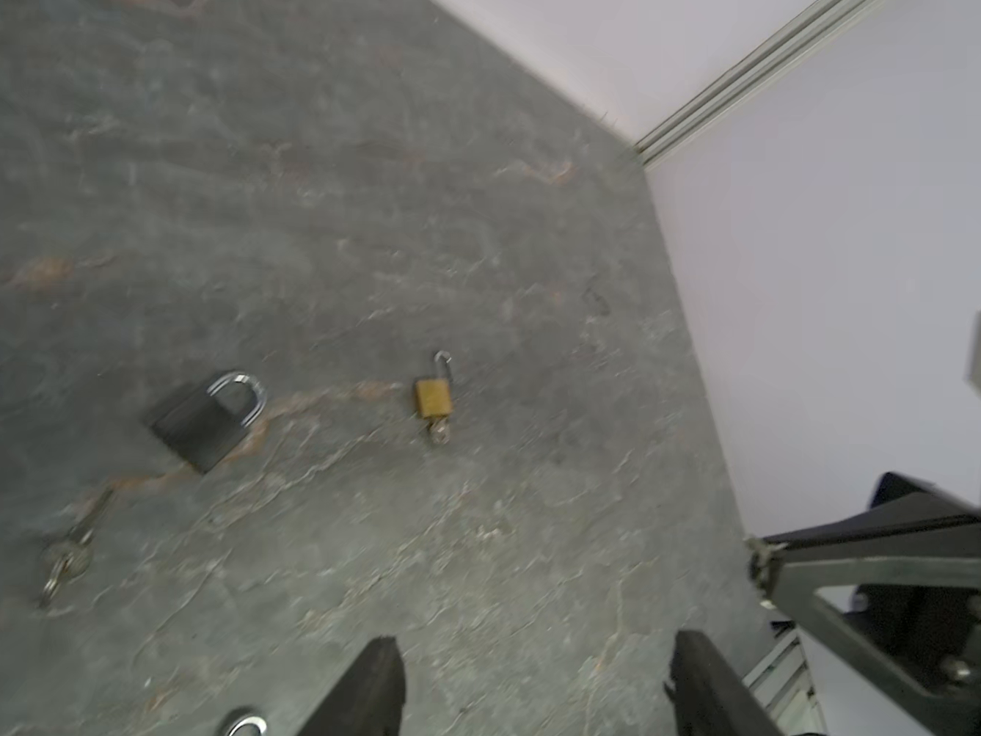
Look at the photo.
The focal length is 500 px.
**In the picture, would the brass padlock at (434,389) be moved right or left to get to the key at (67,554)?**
left

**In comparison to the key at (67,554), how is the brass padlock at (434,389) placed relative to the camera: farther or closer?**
farther

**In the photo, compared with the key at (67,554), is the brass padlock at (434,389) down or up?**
up

